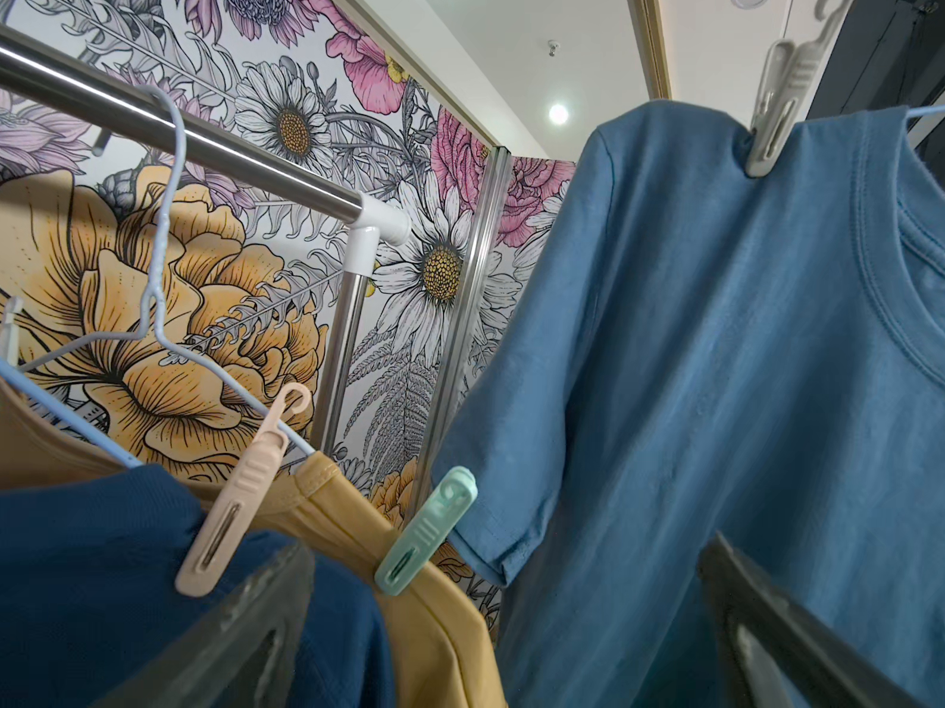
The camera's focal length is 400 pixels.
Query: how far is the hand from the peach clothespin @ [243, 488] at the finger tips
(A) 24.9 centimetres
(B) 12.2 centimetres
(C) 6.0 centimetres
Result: (B) 12.2 centimetres
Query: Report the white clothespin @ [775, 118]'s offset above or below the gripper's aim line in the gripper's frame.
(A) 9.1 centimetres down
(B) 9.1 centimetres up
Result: (B) 9.1 centimetres up
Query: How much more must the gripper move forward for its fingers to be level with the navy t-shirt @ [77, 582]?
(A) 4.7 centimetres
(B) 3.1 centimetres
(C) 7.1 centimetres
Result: (B) 3.1 centimetres
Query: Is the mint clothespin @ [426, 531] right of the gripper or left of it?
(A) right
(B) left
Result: (B) left
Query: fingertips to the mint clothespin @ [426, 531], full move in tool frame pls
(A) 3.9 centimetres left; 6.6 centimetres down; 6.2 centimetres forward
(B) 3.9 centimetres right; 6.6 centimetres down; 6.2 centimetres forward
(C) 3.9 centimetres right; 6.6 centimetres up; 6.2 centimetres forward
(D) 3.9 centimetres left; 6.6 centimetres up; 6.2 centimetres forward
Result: (A) 3.9 centimetres left; 6.6 centimetres down; 6.2 centimetres forward
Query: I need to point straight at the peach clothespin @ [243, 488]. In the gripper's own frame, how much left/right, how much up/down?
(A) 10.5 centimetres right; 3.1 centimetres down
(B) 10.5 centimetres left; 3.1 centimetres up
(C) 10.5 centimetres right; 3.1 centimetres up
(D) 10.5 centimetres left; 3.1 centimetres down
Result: (D) 10.5 centimetres left; 3.1 centimetres down
